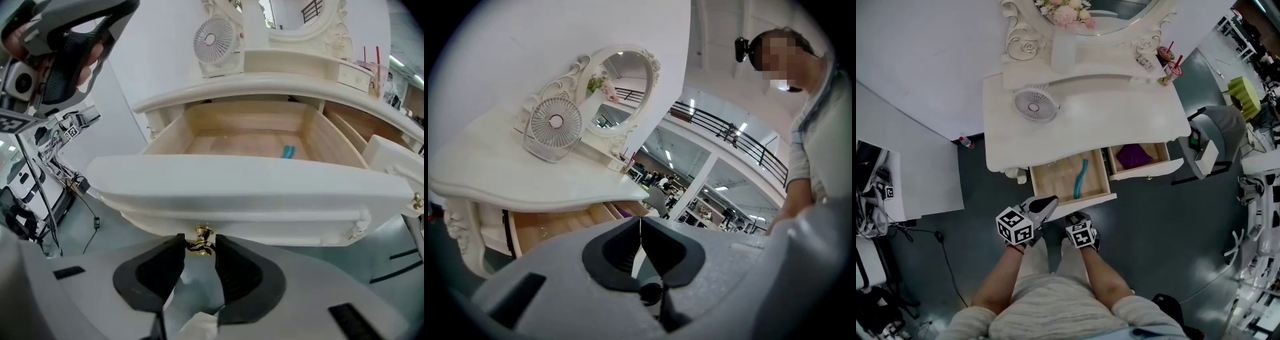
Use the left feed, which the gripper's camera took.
In this picture, how far from the camera is the point at (203,93)?
=> around 8.4 inches
I'd like the distance from the camera to the point at (189,122).
=> around 11.8 inches
What distance separates the point at (248,150) from the point at (139,105)?
=> around 12.0 inches
How far back from the lens is the point at (139,105)?
=> around 10.5 inches
Could you estimate how far the point at (112,223) is from the camera?
=> around 30.9 inches
